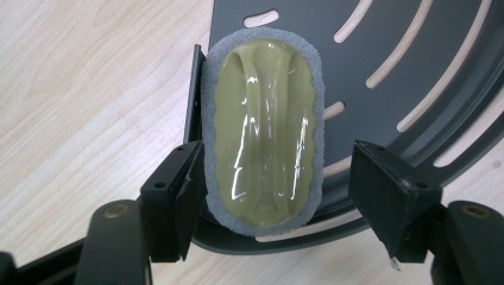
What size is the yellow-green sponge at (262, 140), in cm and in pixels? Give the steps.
True span ≈ 13.5 cm
Edges: (262, 27), (262, 235)
Span in the image = 235 − 27 = 208 px
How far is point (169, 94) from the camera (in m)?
0.19
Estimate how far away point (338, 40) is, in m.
0.18
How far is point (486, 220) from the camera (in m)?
0.06
